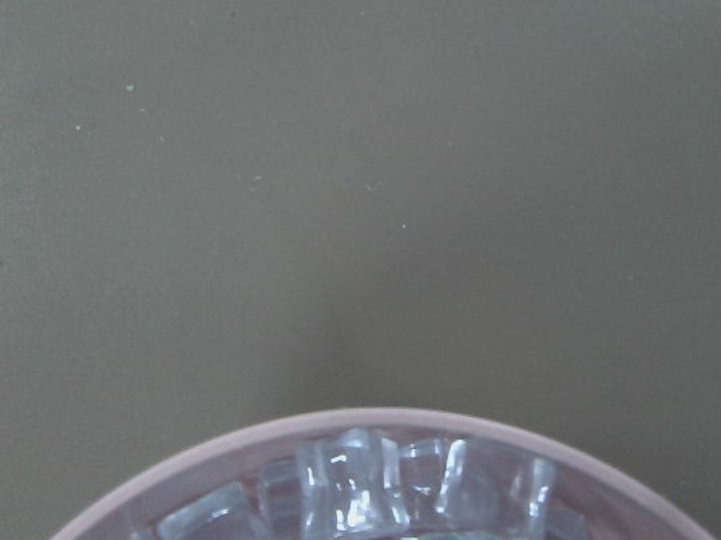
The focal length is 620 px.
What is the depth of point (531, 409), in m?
0.222
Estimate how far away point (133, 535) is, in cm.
16.4
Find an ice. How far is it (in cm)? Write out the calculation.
Position in the image: (495, 491)
Opposite edges: (445, 477), (545, 503)
Apparent span = sqrt((545 - 445)**2 + (503 - 477)**2) = 103 px
Physical span ~ 2.8 cm
Distance = focal length * physical span / apparent span = 620 * 2.8 / 103 = 16.9 cm
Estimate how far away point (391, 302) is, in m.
0.230
